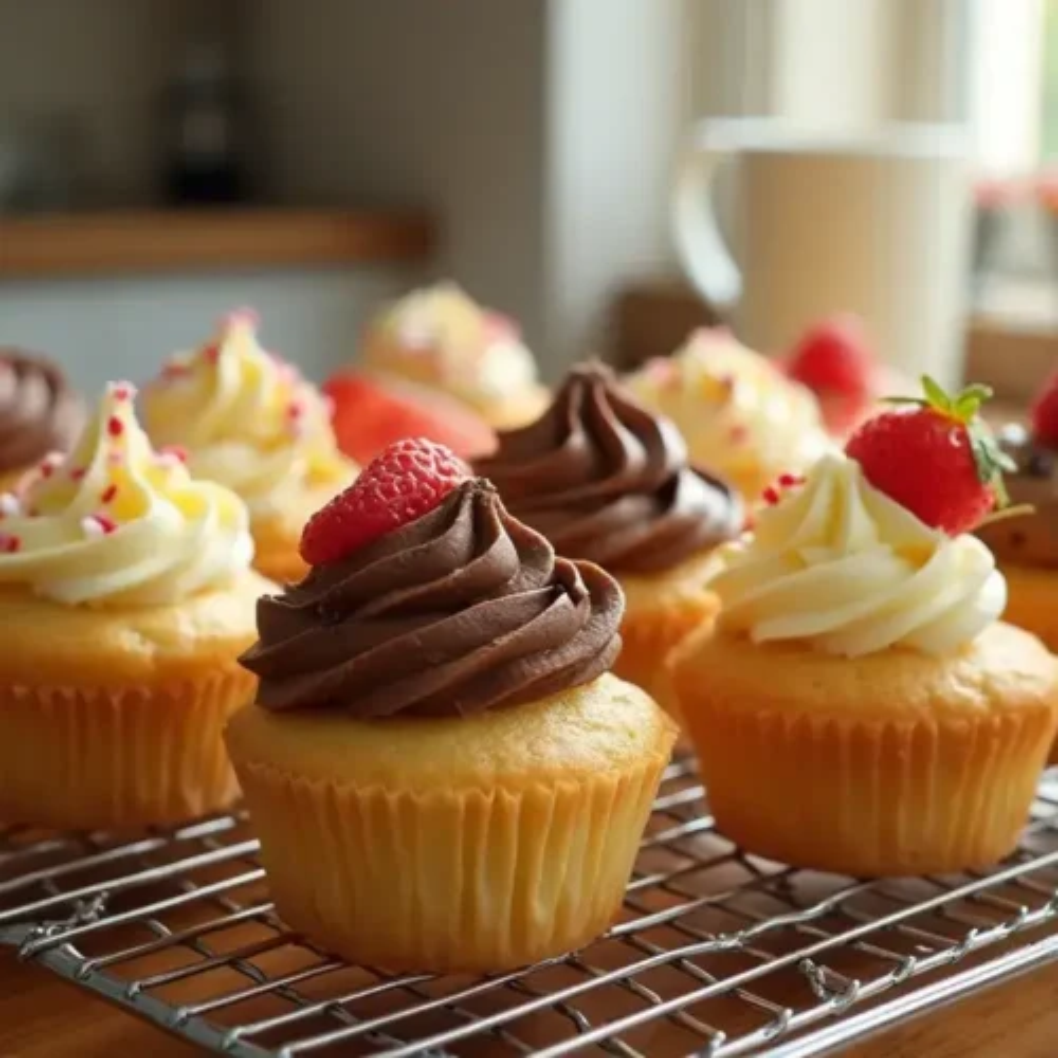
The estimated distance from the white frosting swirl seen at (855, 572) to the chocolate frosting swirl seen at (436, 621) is 87 millimeters.
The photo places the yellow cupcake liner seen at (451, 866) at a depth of 493 millimeters.
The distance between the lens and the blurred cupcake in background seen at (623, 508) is 595 millimeters.
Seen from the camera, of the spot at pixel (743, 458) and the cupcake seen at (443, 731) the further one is the spot at pixel (743, 458).
